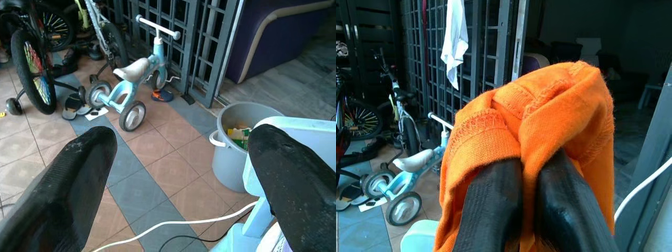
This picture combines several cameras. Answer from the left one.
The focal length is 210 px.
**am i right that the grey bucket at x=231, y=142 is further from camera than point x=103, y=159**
yep

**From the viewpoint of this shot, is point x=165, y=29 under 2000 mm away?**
yep

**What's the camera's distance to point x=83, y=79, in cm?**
147.3 cm

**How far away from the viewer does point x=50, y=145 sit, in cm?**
109.1 cm

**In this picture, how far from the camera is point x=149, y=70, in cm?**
124.5 cm

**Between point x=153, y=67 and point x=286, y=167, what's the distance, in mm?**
1256 mm

